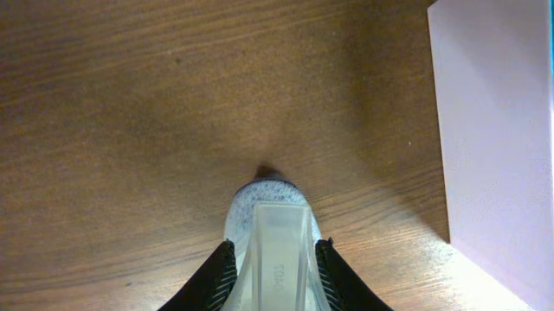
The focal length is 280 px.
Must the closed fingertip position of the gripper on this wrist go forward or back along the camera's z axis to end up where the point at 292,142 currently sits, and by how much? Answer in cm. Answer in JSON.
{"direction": "forward", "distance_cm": 12.7}

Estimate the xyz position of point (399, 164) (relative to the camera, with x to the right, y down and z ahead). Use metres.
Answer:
(0.096, 0.007, 0.222)

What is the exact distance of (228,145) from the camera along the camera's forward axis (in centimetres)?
22.4

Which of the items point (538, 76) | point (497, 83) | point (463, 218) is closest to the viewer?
point (538, 76)

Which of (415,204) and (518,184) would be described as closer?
(518,184)

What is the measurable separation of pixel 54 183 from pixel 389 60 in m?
0.290

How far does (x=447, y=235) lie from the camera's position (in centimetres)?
23.0

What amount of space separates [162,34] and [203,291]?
21.0 centimetres

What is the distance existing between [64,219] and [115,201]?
0.049 m

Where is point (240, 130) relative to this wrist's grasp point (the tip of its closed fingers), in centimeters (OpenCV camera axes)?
(-2.9, -5.4, 12.7)

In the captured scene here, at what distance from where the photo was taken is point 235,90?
21.9cm

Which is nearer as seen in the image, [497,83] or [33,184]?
[497,83]

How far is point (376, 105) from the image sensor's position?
0.712ft

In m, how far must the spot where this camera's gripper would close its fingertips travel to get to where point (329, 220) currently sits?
0.143

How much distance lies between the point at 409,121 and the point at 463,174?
5.4 cm

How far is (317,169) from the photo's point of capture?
0.225m

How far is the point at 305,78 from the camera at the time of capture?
8.49 inches

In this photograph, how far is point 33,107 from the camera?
0.741 ft

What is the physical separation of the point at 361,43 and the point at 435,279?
204 millimetres

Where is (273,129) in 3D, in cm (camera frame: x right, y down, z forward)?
(-0.4, -2.1, 22.1)

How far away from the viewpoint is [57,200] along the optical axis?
0.236 meters

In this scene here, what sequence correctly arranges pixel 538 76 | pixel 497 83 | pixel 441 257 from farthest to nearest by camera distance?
pixel 441 257, pixel 497 83, pixel 538 76

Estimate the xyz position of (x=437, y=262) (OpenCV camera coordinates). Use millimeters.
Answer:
(134, 89, 233)

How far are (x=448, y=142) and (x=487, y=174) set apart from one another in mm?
42

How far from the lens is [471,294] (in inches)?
9.33

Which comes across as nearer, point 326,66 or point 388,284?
point 326,66

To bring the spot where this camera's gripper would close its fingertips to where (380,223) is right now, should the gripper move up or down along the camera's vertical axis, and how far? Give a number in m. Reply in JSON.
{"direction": "down", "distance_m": 0.021}
